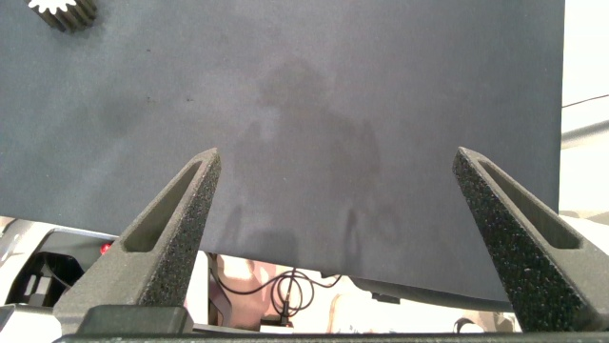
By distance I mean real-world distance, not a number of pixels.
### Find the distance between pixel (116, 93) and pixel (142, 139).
approx. 4.6 cm

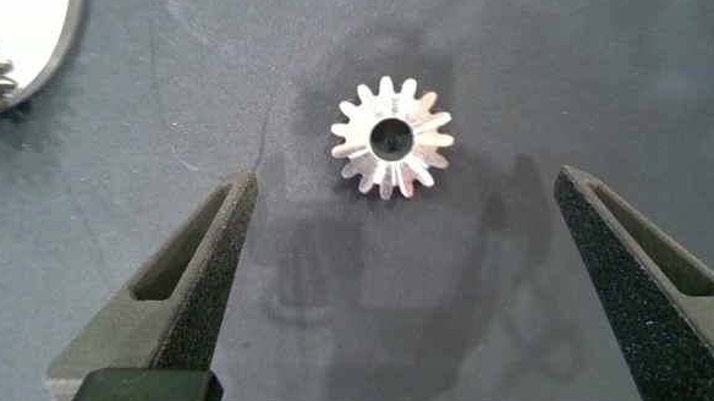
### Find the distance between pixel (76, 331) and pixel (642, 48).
approx. 27.8 cm

